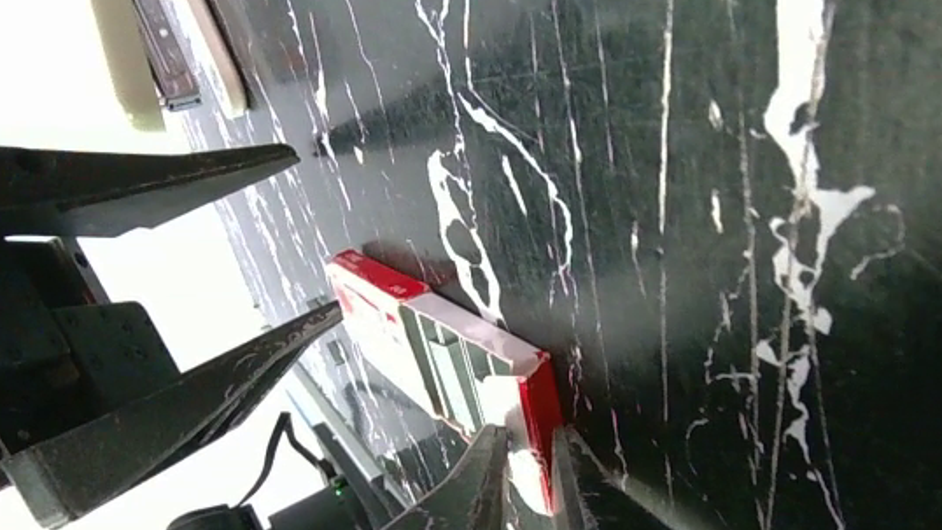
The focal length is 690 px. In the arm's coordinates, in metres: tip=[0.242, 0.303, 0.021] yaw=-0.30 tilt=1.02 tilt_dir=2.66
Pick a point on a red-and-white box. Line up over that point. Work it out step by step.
Red-and-white box: pixel (466, 369)
Going straight down, the gripper lands at: (533, 444)
Gap right in the picture ~ -0.032 m
Gap up in the picture ~ -0.002 m
Picture right, in the arm's axes = (cos(yaw), sin(yaw)) = (cos(-0.30), sin(-0.30)) = (0.955, -0.296)
Picture up, in the arm's axes = (-sin(yaw), cos(yaw)) = (0.296, 0.955)
Move = gap right * picture right + gap up * picture up = -0.032 * (0.955, -0.296) + (-0.002) * (0.296, 0.955) = (-0.031, 0.008) m
Target = tip + move = (0.242, 0.303) + (-0.031, 0.008) = (0.211, 0.311) m
Length of the move = sqrt((-0.031)**2 + 0.008**2) = 0.032 m
Lined up already (within 0.02 m)? 0.032 >= 0.02, so no
